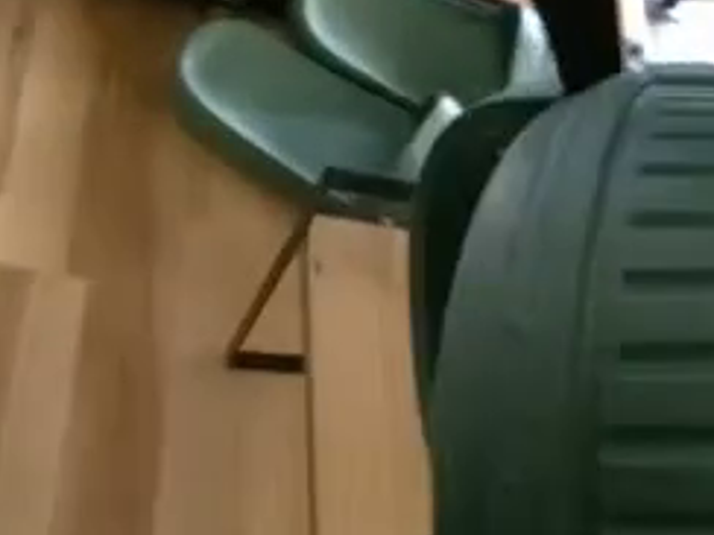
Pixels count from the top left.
Of the point at <153, 393> and the point at <598, 305>, which lies nearer to the camera?
[a] the point at <598, 305>
[b] the point at <153, 393>
Answer: [a]
is the point at <106, 194> more distant from the lens than the point at <662, 498>
[a] Yes
[b] No
Answer: [a]
If you stretched a string from the point at <7, 480> straight to the point at <700, 513>, how long would it be?
[a] 45.2 centimeters
[b] 23.7 centimeters
[c] 12.4 centimeters
Answer: [a]
Which is the closer of the two, the point at <291, 165> or the point at <700, 513>?
[a] the point at <700, 513>
[b] the point at <291, 165>
Answer: [a]
depth of the point at <7, 480>
[a] 294.8 centimeters
[b] 159.7 centimeters
[c] 86.5 centimeters
[d] 46.8 centimeters
Answer: [d]
